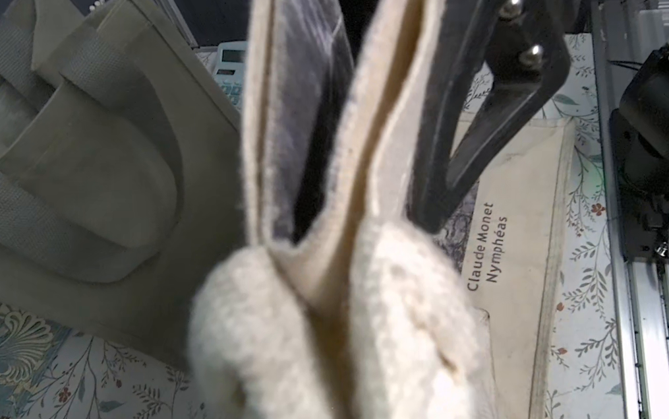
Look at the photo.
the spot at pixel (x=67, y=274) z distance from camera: 0.37 metres
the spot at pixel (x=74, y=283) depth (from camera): 0.39 metres
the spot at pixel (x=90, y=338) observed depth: 0.56 metres
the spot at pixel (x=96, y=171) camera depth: 0.37 metres
